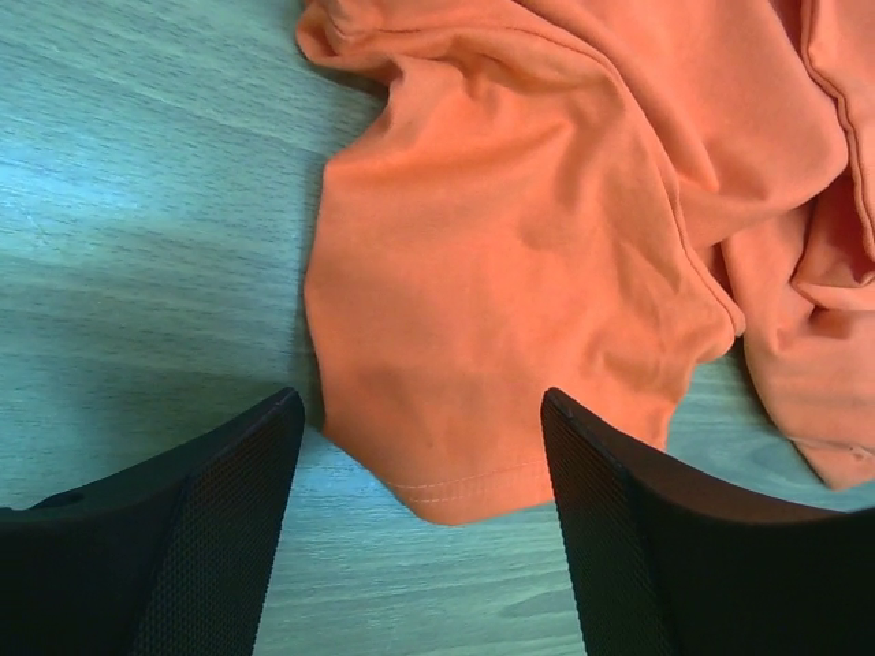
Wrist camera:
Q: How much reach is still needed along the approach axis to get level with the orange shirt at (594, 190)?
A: About 75 mm along the axis.
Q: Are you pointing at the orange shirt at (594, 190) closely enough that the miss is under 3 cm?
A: no
